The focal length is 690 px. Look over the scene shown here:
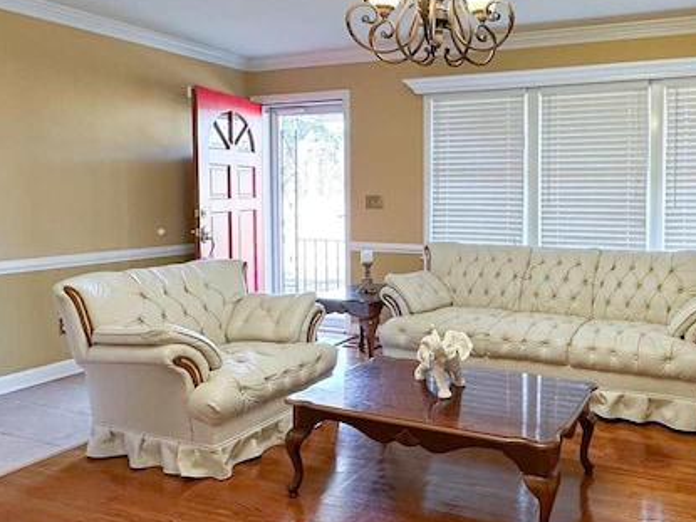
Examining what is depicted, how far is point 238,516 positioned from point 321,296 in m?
2.19

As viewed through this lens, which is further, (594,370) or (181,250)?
(181,250)

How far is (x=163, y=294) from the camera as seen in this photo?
3.88 metres

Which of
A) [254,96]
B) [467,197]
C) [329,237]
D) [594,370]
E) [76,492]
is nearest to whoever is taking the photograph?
[76,492]

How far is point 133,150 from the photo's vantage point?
568 centimetres

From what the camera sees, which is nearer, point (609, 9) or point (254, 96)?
point (609, 9)

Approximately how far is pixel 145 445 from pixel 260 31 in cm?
340

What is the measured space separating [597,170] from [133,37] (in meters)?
3.68

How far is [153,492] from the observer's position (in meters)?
3.12

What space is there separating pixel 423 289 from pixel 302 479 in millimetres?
2004

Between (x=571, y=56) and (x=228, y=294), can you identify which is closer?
(x=228, y=294)

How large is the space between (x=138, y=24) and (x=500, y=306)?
11.2ft

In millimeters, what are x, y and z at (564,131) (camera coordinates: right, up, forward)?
(1661, 989, 5230)

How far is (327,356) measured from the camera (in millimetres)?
3938

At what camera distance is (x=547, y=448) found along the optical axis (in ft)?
7.74

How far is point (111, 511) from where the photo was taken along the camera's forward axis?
2.95m

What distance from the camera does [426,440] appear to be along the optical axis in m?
2.63

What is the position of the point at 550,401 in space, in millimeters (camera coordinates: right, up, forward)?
(852, -591, 2815)

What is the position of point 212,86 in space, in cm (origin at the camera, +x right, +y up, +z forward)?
(-118, 153, 640)

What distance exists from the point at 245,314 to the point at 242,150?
97.6 inches

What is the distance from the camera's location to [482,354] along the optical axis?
4211 millimetres

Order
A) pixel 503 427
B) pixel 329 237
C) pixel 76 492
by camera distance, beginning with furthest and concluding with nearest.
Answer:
1. pixel 329 237
2. pixel 76 492
3. pixel 503 427

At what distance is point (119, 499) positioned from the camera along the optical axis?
3.06m
